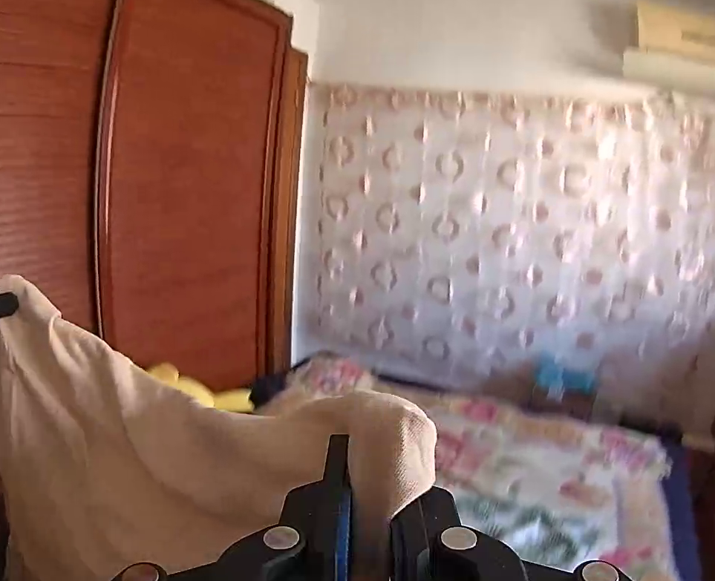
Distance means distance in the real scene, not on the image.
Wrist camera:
Report the point-to-point distance between the point at column 364, row 254 and the point at column 158, row 309. Roughly is fine.
Around 1.4 m, point to point.
Tell me how far it is between the point at column 508, row 471 and the point at column 678, row 81. Roughly is fine.
~1.9 m
Depth of the red-brown wardrobe @ column 22, row 185 from the viewer? Roughly is fine.
The camera is 0.9 m from the red-brown wardrobe @ column 22, row 185.
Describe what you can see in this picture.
A black gripper holds a beige cloth in a bedroom with a reddish-brown wooden wardrobe, a bed with floral bedding, and a patterned curtain or covering on the wall.
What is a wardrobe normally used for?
It is normally used for storing clothes.
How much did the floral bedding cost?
The photo doesn't show what the bedding cost, so I can't tell.
Could you tell me how far apart the point at column 547, row 273 and the red-brown wardrobe @ column 22, row 185 really are? Roughly is fine.
About 2.1 m.
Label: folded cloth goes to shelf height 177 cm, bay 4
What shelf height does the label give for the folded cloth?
177 cm
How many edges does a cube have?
A cube has 12 edges.
